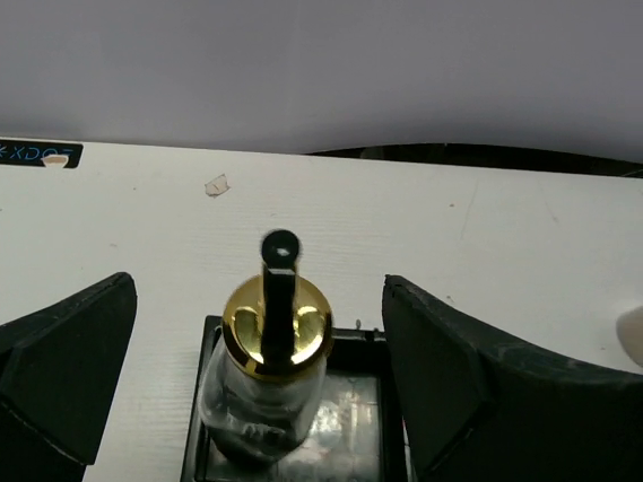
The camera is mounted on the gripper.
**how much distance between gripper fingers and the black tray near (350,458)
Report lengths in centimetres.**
26.3 centimetres.

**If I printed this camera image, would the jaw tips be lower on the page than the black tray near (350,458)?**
No.

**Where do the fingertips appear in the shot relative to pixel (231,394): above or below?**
Above.

